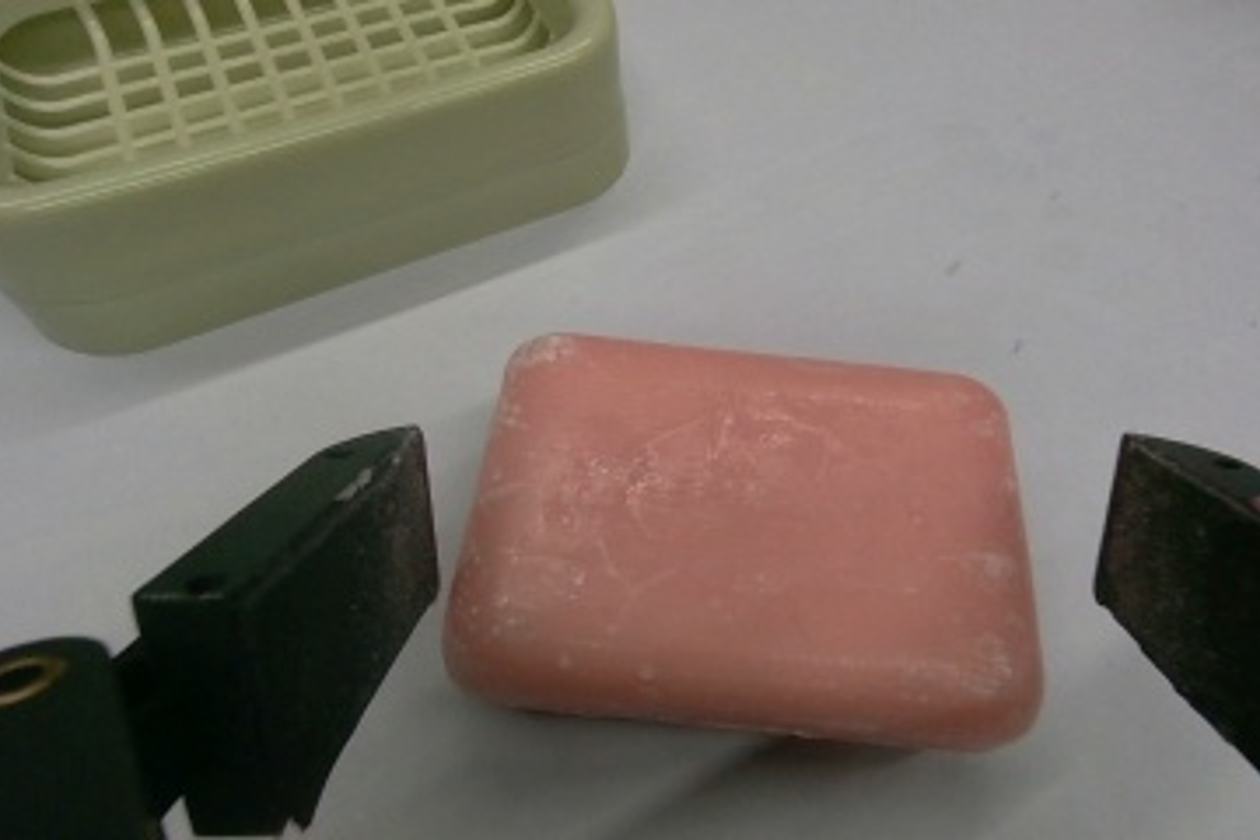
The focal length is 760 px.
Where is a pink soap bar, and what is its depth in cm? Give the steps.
Location: (743, 565)
Edge pixels: (736, 725), (772, 360)
Size in the image = √((772 − 736)² + (725 − 360)²) = 367 px
Actual size ≈ 5.0 cm
Distance from the camera = focal length × actual size / size in the image = 760 × 5.0 / 367 = 10.4 cm
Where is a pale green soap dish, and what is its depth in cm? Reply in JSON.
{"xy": [218, 152], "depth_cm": 12.3}
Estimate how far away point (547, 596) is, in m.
0.09
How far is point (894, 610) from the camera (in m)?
0.09
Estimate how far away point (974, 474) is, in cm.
10.4
